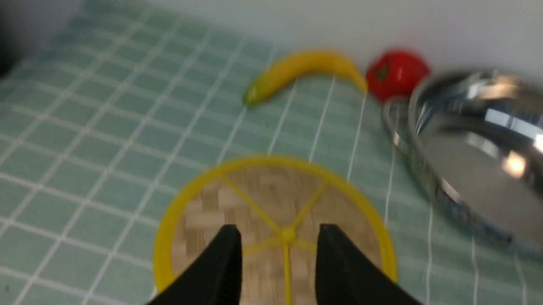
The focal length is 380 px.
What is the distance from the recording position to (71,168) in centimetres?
36.0

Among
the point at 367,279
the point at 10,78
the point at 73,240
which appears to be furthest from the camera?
the point at 10,78

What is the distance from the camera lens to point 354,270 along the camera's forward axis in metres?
0.087

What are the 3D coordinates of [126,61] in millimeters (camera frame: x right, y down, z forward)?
(-175, -115, 460)

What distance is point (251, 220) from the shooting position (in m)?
0.333

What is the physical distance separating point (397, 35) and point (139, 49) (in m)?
0.318

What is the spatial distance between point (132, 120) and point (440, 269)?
342 millimetres

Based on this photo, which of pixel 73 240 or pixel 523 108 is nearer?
pixel 73 240

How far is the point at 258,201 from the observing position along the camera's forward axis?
1.140 feet

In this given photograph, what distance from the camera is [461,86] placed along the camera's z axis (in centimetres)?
46.6

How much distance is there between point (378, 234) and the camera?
1.169 ft

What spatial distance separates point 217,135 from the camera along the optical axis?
0.415 m

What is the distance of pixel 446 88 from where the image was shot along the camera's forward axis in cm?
45.8

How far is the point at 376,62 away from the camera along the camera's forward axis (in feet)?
1.653

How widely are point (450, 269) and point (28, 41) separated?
2.328 ft

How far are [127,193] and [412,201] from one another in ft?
0.941

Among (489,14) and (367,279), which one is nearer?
(367,279)

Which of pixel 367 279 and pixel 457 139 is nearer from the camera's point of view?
pixel 367 279

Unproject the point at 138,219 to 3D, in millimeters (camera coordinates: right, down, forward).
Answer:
(-120, 56, 342)

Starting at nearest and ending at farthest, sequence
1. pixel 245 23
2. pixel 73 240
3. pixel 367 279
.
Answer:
1. pixel 367 279
2. pixel 73 240
3. pixel 245 23

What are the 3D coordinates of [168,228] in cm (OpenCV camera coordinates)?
(-9.1, 6.3, 33.4)

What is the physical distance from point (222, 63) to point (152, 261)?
0.267 m

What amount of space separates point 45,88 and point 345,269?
1.405 ft
